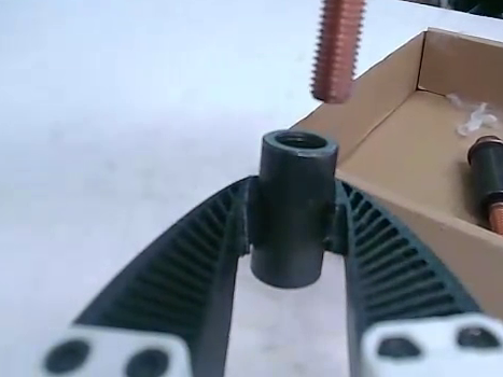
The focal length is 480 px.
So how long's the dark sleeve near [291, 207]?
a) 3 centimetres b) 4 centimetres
b) 4 centimetres
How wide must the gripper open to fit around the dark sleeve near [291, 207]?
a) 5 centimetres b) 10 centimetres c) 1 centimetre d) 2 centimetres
d) 2 centimetres
